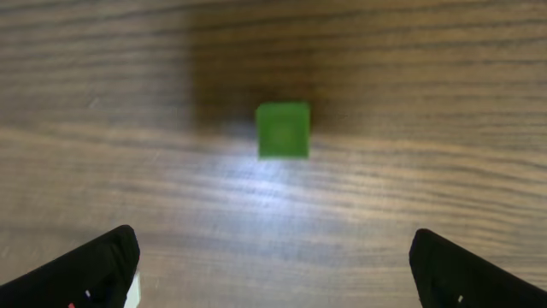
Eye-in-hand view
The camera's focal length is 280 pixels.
Q1. Where along the depth axis is the spot at pixel (132,171), counting from the camera?
(A) 18.2 centimetres (B) 9.4 centimetres (C) 35.4 centimetres (D) 4.8 centimetres
A1. A

Q2. checking depth order, the small green plastic cube seen at (284,129) or the spot at pixel (444,241) nearer the camera?
(A) the small green plastic cube seen at (284,129) (B) the spot at pixel (444,241)
A2. B

Q3. Can you see whether the spot at pixel (66,242) or the spot at pixel (402,94) is farther from the camera?
(A) the spot at pixel (402,94) (B) the spot at pixel (66,242)
A3. B

Q4. I want to know how far the spot at pixel (341,82) is from the camera.
(A) 16.1 centimetres (B) 67.7 centimetres (C) 33.0 centimetres
A4. A

Q5. Estimate the camera's range to the spot at pixel (38,56).
(A) 16.5 centimetres (B) 8.4 centimetres
A5. A

Q6. How much distance lies between the spot at pixel (341,82) and the small green plastic cube seen at (284,129), point to point?
(A) 4.8 centimetres (B) 7.5 centimetres (C) 3.1 centimetres
A6. A

Q7. What depth would a depth sensor at the camera report for the spot at pixel (264,14)?
(A) 15.3 centimetres (B) 26.2 centimetres
A7. A

